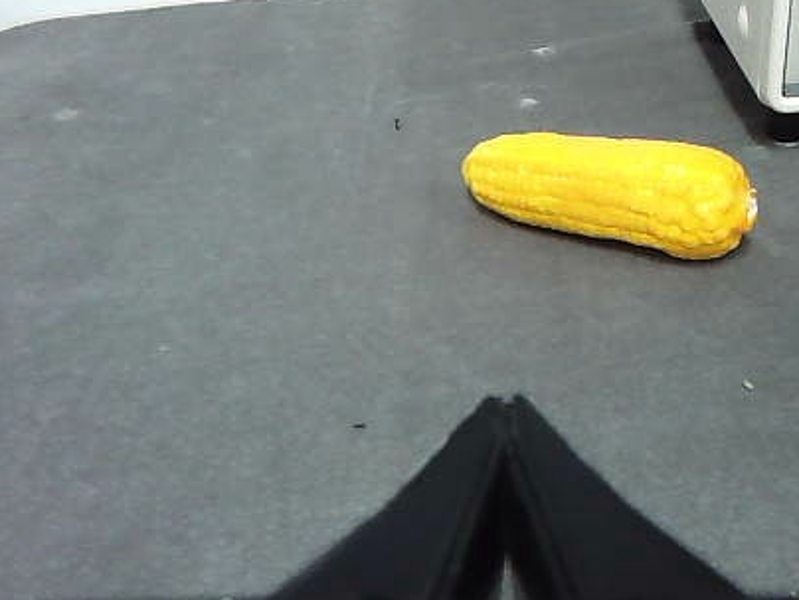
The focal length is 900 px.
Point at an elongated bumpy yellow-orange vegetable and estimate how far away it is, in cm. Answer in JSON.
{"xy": [679, 199], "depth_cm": 34.8}
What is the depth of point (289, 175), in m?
0.46
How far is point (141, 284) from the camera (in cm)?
38.8
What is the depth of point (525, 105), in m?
0.51
